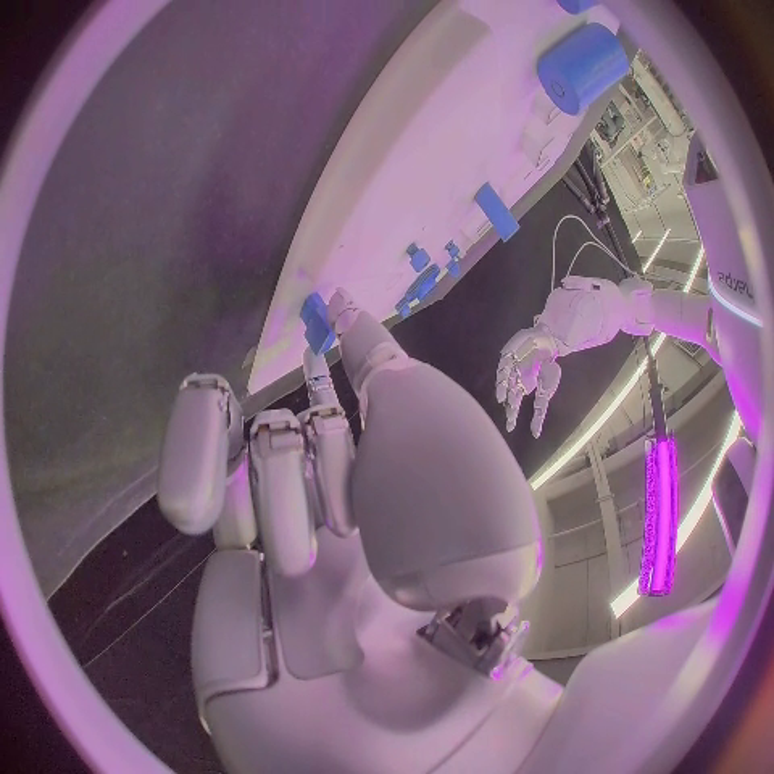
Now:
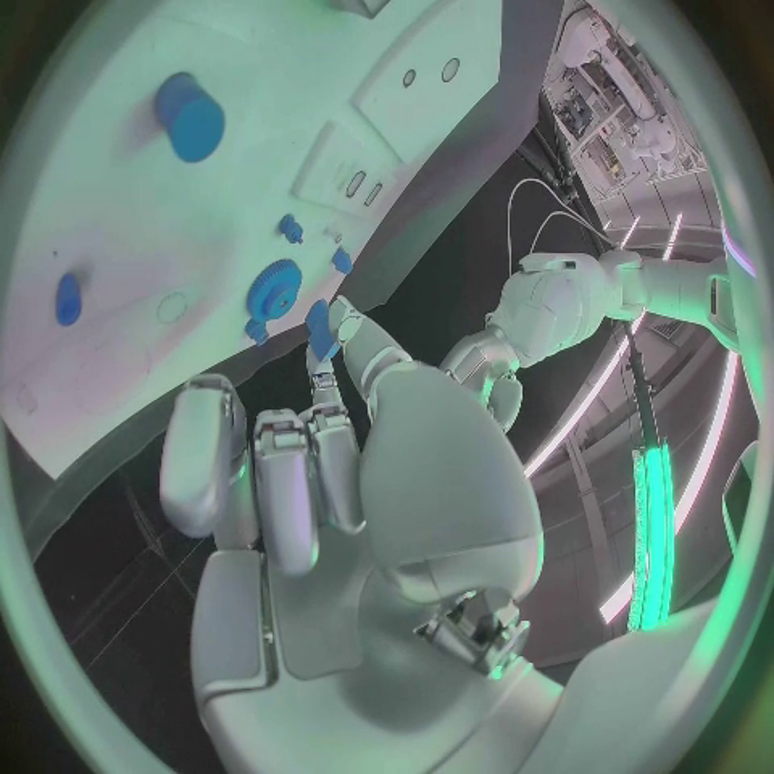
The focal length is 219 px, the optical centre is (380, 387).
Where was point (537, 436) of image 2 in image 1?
[558, 440]
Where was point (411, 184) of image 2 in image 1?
hidden
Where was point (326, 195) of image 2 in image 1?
[462, 242]
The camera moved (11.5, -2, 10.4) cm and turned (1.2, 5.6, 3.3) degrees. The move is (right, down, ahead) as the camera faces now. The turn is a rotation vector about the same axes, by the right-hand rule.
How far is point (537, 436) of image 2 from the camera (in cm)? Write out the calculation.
In image 1: (558, 440)
Lens distortion: too large to triangulate
Depth by eye ≈ 106.4 cm
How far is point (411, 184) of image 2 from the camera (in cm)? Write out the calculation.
In image 1: hidden, so can't triangulate
Depth by eye ≈ 23.8 cm
